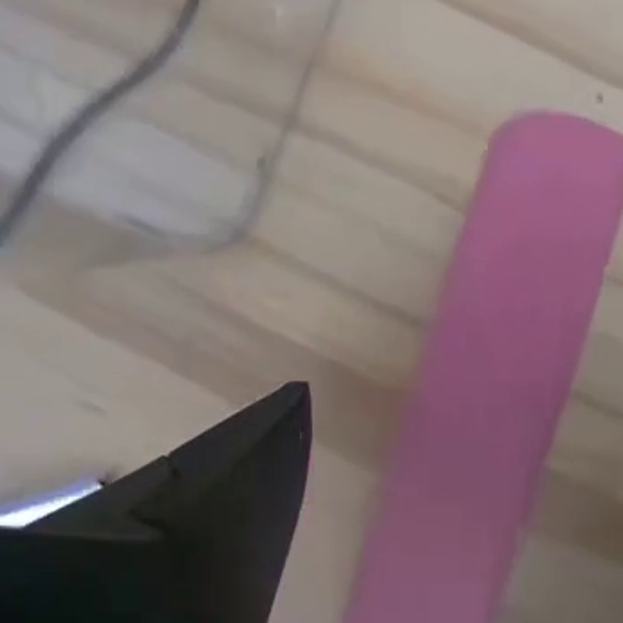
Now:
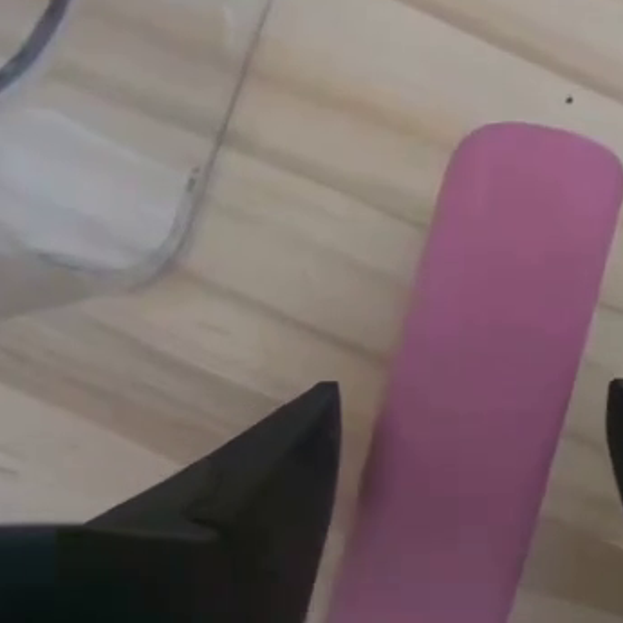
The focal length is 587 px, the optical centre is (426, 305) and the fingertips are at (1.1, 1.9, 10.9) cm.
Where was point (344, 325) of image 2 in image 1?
[390, 295]
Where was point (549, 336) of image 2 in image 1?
[560, 312]
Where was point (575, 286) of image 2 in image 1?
[589, 257]
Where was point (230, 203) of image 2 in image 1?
[295, 181]
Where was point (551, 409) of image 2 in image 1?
[558, 379]
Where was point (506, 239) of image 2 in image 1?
[532, 214]
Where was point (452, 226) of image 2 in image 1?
[485, 209]
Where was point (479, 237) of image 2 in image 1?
[509, 213]
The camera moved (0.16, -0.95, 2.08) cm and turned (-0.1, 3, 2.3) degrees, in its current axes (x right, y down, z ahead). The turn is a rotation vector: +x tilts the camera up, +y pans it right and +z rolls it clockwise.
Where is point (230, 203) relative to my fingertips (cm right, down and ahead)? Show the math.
Same point in image 1: (295, 181)
Lens distortion: small
Corrected for the turn = (295, 181) rotated by (0.1, -3, -2.3) degrees = (257, 184)
Disparity in x = 257 - 230 = 27 px
Pixels from centre = 257 - 426 = -169 px
Depth = (focal length × move right - pixels from centre × move ahead) / disparity = (587 × 0.16 - (-169) × 2.08) / 27 = (93.92 - (-351.52)) / 27 = 445.44 / 27 = 16.5 cm
Right of the camera = (x - centre x) × depth / focal length = (230 - 426) × 16.5 / 587 = -5.5 cm
Down from the camera = (y - centre y) × depth / focal length = (203 - 305) × 16.5 / 587 = -2.9 cm
Offset = (right, down, depth) - fingertips = (-5.5, -2.9, 16.5) - (1.1, 1.9, 10.9) = (-6.6, -4.8, 5.6) cm
Between the fingers? no
